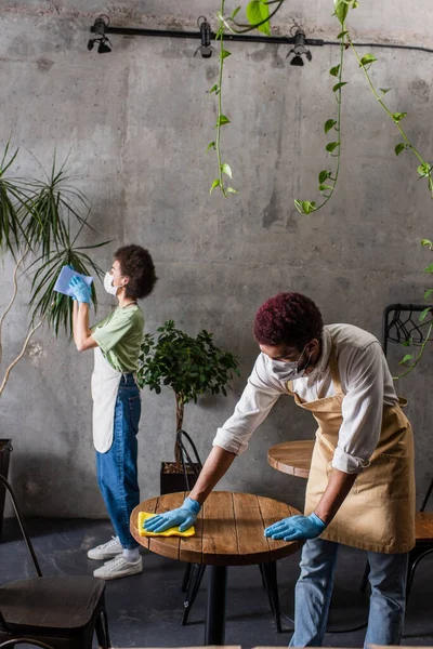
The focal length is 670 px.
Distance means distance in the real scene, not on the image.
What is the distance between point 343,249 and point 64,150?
6.59 feet

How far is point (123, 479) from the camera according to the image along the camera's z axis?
358 cm

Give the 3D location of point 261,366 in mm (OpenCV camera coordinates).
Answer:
(156, 144, 2328)

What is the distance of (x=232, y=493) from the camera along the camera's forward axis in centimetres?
267

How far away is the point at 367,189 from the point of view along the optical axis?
15.2ft

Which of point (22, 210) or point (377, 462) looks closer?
point (377, 462)

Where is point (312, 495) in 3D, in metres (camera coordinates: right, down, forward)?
(0.36, 0.65, 2.55)

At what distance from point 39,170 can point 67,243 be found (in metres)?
0.56

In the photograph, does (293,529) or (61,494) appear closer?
(293,529)

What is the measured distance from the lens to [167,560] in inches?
156

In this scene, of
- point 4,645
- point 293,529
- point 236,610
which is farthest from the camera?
point 236,610

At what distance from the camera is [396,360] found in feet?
15.3

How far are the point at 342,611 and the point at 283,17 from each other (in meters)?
3.72

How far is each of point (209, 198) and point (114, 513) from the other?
2158 millimetres

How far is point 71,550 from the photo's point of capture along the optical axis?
402cm

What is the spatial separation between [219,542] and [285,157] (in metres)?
3.10

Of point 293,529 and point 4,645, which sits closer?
point 4,645

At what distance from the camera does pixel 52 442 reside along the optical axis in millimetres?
4602

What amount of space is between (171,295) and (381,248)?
1488 mm

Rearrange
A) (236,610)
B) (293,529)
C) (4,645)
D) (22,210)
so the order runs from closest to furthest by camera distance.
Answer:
(4,645) < (293,529) < (236,610) < (22,210)

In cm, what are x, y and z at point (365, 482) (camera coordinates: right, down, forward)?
(52, 56, 237)

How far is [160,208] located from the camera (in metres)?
4.56

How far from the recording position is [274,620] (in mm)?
3256
